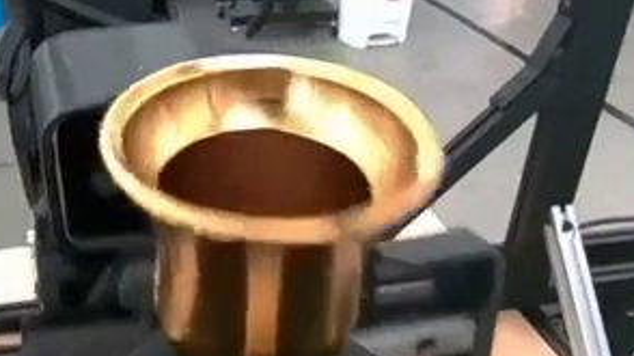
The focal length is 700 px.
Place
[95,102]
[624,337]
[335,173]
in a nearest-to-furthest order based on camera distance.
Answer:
[335,173], [95,102], [624,337]

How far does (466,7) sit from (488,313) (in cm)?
456.5

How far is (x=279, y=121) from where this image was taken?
0.290ft

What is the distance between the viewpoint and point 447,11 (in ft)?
15.007

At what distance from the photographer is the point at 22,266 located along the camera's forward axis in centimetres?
64.3

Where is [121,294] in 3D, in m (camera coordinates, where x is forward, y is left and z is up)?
(0.171, 0.050, -0.030)

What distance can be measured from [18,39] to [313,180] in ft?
0.529

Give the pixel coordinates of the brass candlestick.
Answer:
(264, 216)

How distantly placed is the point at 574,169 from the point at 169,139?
0.561m

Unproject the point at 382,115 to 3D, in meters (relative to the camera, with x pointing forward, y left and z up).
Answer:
(0.083, -0.007, 0.007)

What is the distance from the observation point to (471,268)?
19.5cm

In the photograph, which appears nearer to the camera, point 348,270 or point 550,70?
point 348,270

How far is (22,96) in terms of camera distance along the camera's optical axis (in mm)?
213

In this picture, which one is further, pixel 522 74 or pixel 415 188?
pixel 522 74

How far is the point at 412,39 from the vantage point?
417.3 centimetres

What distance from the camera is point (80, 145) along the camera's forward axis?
0.518ft

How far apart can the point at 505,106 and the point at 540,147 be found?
5.5 centimetres

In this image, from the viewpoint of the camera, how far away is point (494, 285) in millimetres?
197
